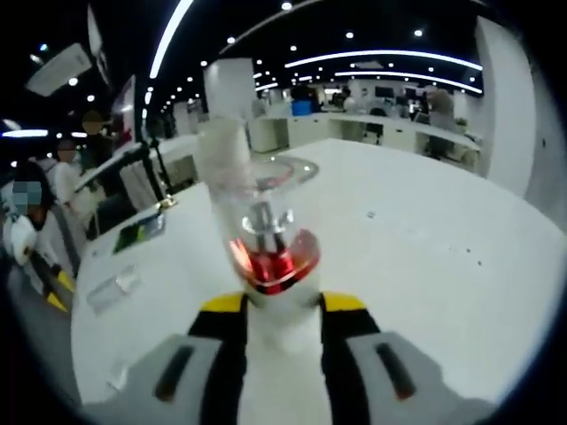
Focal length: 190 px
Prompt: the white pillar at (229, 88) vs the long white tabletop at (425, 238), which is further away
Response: The white pillar

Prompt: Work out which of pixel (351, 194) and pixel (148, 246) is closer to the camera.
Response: Pixel (148, 246)

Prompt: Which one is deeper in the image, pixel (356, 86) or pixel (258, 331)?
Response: Pixel (356, 86)

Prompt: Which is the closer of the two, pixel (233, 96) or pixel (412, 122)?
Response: Pixel (412, 122)

